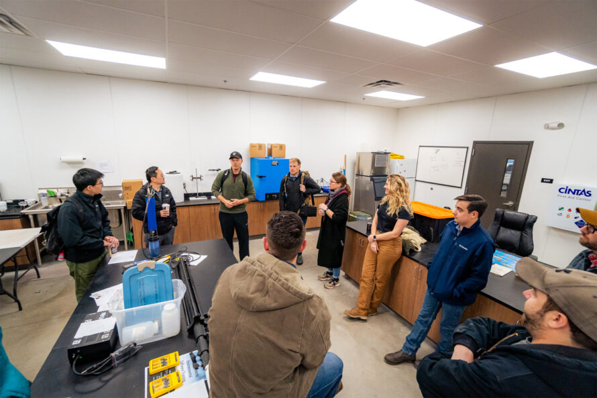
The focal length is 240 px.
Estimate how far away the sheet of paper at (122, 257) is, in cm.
226.0
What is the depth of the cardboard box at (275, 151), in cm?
506.6
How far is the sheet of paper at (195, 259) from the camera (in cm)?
230.1
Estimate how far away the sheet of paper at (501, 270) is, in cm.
226.1
